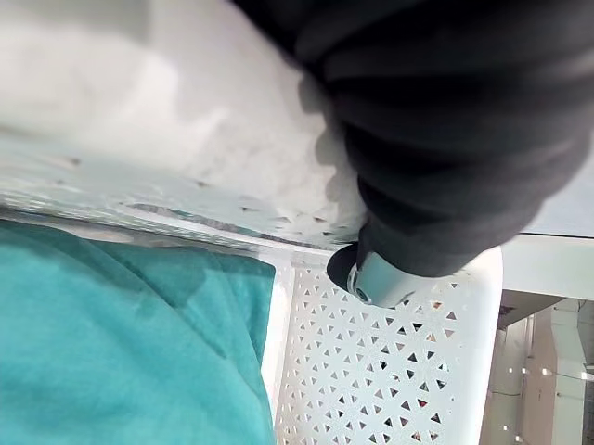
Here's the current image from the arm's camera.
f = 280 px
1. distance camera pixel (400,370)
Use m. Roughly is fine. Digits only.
0.19
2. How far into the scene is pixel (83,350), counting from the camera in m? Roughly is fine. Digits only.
0.10
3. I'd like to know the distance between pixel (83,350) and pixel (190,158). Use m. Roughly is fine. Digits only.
0.09
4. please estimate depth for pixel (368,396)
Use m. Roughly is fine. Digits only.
0.20
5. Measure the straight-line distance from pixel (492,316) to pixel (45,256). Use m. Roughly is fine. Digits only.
0.21
